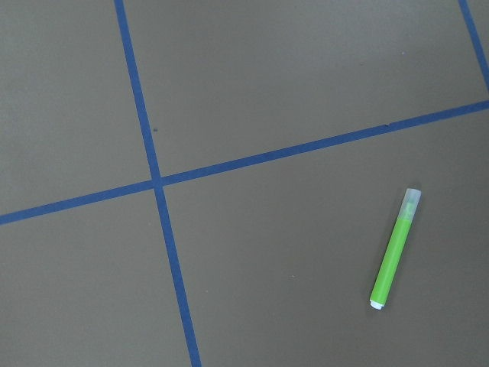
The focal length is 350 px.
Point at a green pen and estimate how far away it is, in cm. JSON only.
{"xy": [379, 294], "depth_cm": 37.3}
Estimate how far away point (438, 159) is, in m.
0.406
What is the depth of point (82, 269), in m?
0.383
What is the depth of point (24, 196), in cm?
39.0
